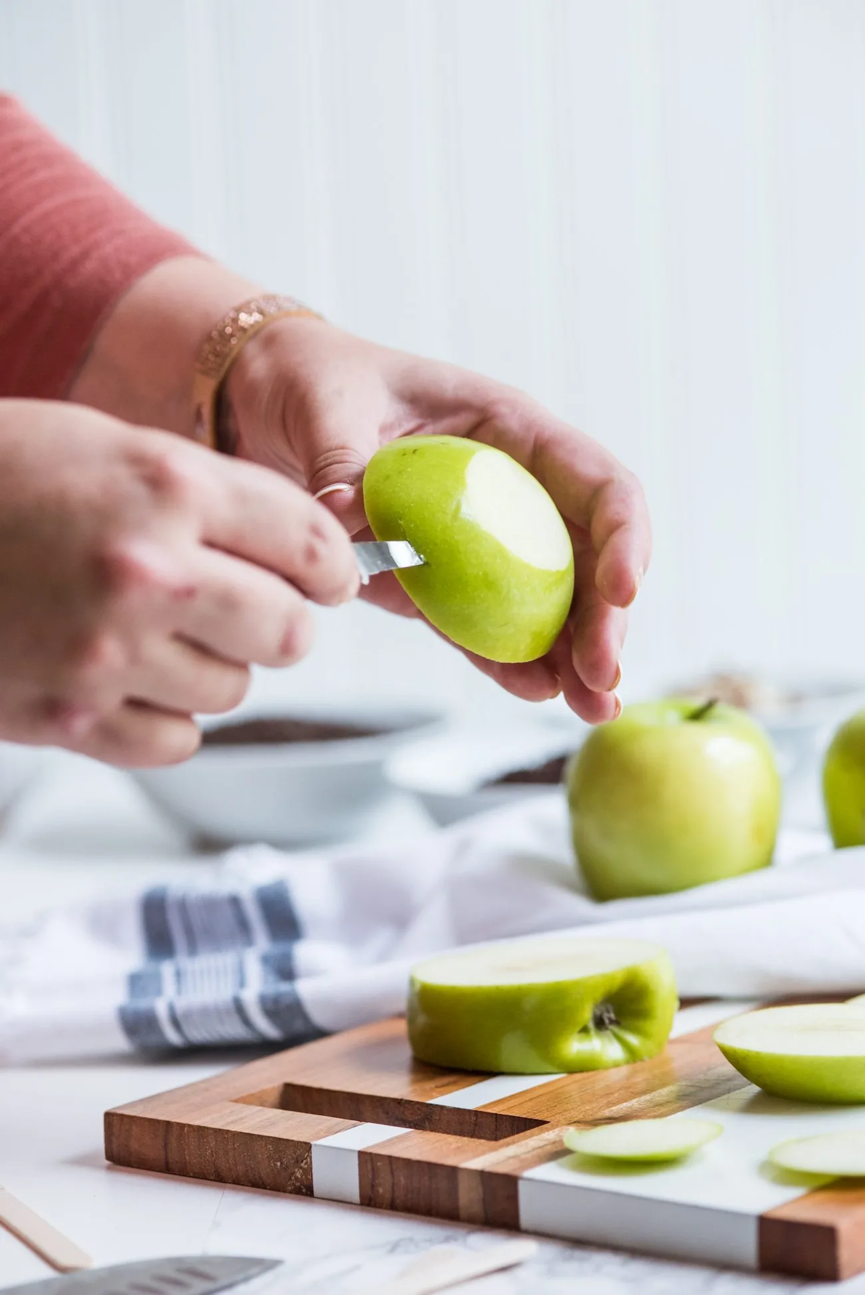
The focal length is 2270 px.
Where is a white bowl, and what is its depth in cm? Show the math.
Location: (285, 780)
Edge pixels: (161, 808), (436, 720)
Size in pixels = √((436 - 161)² + (808 - 720)²) = 289 px
Real size ≈ 13.1 cm
Depth = focal length × real size / size in pixels = 2270 × 13.1 / 289 = 102.9 cm
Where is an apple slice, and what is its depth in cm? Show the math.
Location: (542, 1004)
Edge pixels: (407, 1012), (675, 996)
Size in pixels = √((675 - 407)² + (1012 - 996)²) = 268 px
Real size ≈ 7.8 cm
Depth = focal length × real size / size in pixels = 2270 × 7.8 / 268 = 66.1 cm
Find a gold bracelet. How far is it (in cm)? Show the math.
Location: (229, 351)
Edge pixels: (195, 437), (271, 296)
Size in pixels = √((271 - 195)² + (437 - 296)²) = 160 px
Real size ≈ 5.4 cm
Depth = focal length × real size / size in pixels = 2270 × 5.4 / 160 = 76.6 cm
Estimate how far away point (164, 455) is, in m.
0.520
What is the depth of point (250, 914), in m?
0.799
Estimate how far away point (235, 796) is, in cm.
101.8
